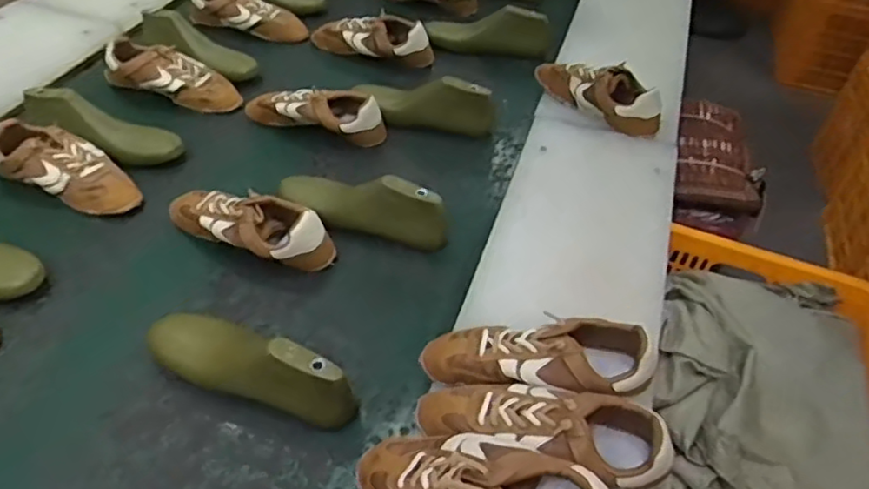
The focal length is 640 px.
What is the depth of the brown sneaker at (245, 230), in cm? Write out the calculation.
Edges: (169, 204), (336, 256)
True size across the view ≈ 24.5 cm
Apparent size = √((336 − 169)² + (256 − 204)²) = 175 px
Distance = focal length × true size / apparent size = 640 × 24.5 / 175 = 89.6 cm
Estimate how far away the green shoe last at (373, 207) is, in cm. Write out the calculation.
Edges: (279, 183), (448, 225)
True size across the view ≈ 24.8 cm
Apparent size = √((448 − 279)² + (225 − 183)²) = 174 px
Distance = focal length × true size / apparent size = 640 × 24.8 / 174 = 91.2 cm
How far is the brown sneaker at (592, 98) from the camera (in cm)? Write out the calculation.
Edges: (537, 66), (658, 130)
True size across the view ≈ 24.1 cm
Apparent size = √((658 − 537)² + (130 − 66)²) = 137 px
Distance = focal length × true size / apparent size = 640 × 24.1 / 137 = 112.6 cm
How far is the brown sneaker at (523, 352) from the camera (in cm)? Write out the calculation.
Edges: (423, 349), (654, 365)
True size across the view ≈ 25.8 cm
Apparent size = √((654 − 423)² + (365 − 349)²) = 232 px
Distance = focal length × true size / apparent size = 640 × 25.8 / 232 = 71.2 cm
